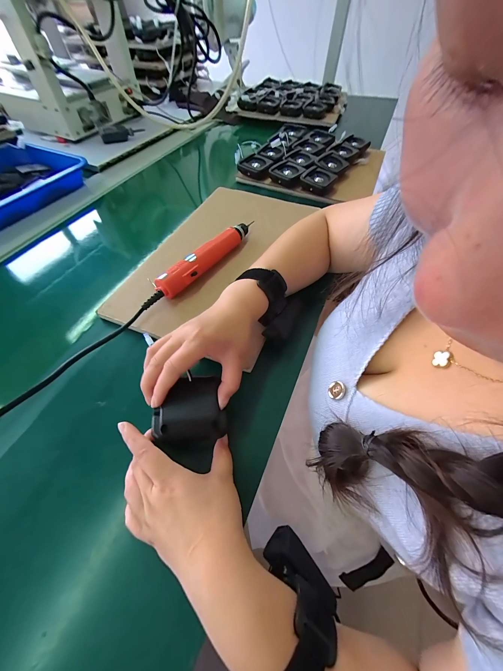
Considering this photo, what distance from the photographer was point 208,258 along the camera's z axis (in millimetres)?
401

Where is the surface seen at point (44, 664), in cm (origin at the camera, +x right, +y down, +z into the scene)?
(-42.3, 67.3, 51.4)

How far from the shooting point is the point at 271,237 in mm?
500

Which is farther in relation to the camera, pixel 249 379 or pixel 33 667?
pixel 33 667

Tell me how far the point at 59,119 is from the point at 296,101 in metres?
0.686

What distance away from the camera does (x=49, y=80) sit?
579 millimetres

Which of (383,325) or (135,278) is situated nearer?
(383,325)

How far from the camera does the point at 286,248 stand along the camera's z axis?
344mm

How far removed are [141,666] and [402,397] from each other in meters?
0.869

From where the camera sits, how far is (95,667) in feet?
1.788

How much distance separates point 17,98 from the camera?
660mm

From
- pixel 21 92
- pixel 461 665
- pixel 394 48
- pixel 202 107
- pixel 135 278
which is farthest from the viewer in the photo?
pixel 394 48

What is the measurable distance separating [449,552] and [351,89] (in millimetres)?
1438

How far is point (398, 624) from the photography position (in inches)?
18.61

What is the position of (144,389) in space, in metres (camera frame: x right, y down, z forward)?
(-0.107, 0.054, 0.249)

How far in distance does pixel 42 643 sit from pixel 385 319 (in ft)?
2.999

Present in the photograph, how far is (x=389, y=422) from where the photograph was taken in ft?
0.623

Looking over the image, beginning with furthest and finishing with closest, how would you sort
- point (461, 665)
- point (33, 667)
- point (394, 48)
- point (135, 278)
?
point (394, 48) > point (33, 667) > point (135, 278) > point (461, 665)

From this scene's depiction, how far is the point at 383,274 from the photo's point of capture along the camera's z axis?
0.729 ft

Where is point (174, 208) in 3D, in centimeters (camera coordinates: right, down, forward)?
(-30.8, -50.4, 99.7)

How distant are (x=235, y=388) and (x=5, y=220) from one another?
57.3 cm

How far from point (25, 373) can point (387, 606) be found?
5.209 ft
